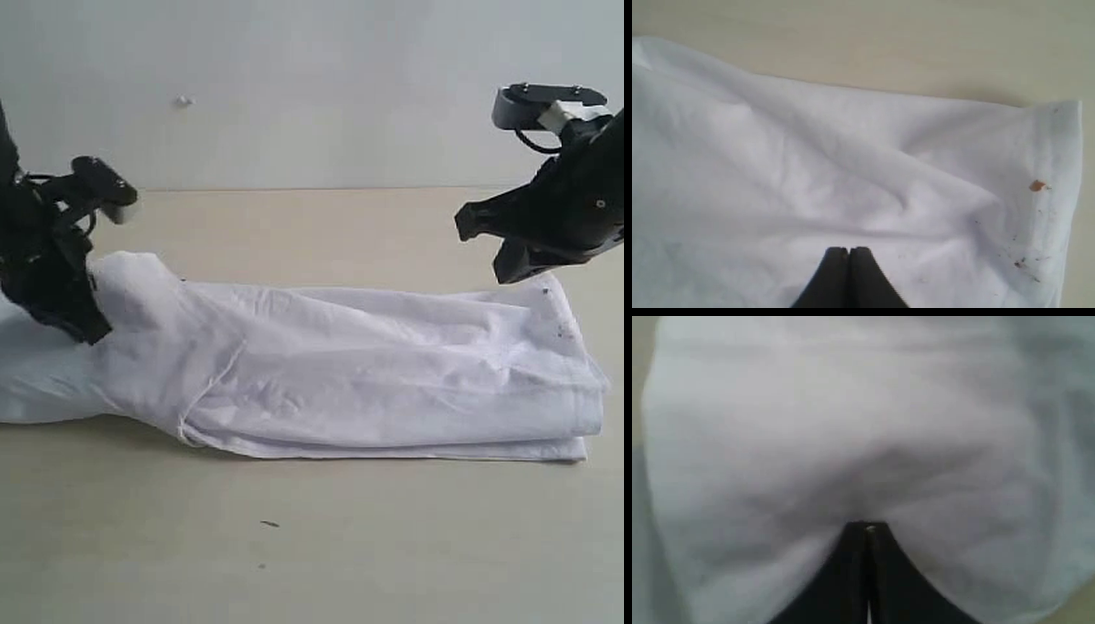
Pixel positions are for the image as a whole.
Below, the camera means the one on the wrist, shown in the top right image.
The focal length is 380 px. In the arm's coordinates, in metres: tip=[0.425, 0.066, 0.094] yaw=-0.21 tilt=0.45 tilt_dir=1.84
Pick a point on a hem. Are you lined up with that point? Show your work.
Hem: pixel (1065, 231)
Spot straight below the gripper: (886, 228)
Offset right in the image ≈ 0.104 m
Offset up in the image ≈ 0.004 m
Image right, in the arm's axes = (cos(yaw), sin(yaw)) = (cos(-0.21), sin(-0.21)) = (0.978, -0.208)
Image up, in the arm's axes = (-sin(yaw), cos(yaw)) = (0.208, 0.978)
Move = offset right × image right + offset up × image up = 0.104 × (0.978, -0.208) + 0.004 × (0.208, 0.978) = (0.103, -0.018) m
Goal = tip + move = (0.425, 0.066) + (0.103, -0.018) = (0.528, 0.048) m
Distance to move = √(0.103² + (-0.018)²) = 0.105 m
Lined up (within 0.02 m)? 0.105 ≥ 0.02, so no
